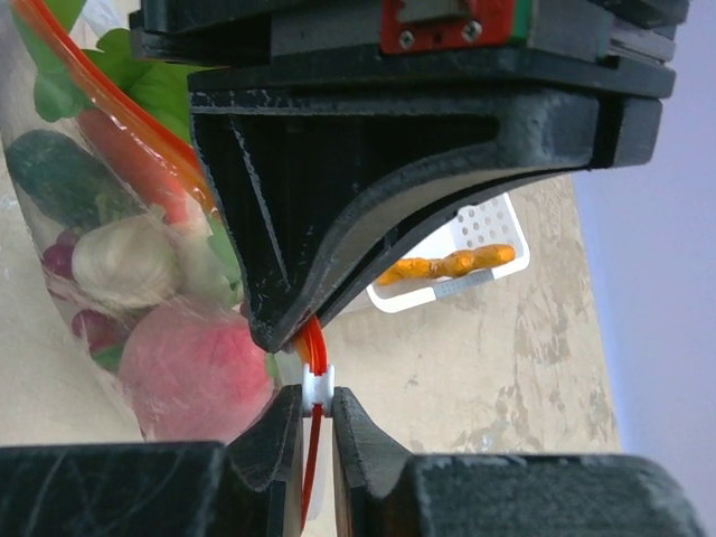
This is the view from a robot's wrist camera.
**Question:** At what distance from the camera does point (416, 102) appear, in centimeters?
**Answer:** Somewhere near 7.4 centimeters.

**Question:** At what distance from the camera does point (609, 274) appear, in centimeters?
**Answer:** Somewhere near 70.4 centimeters.

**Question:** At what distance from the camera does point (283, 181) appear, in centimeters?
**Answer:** Somewhere near 12.3 centimeters.

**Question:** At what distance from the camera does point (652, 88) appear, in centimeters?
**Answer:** Somewhere near 8.7 centimeters.

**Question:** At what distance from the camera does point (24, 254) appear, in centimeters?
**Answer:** Somewhere near 32.2 centimeters.

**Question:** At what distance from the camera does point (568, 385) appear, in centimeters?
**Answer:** Somewhere near 60.7 centimeters.

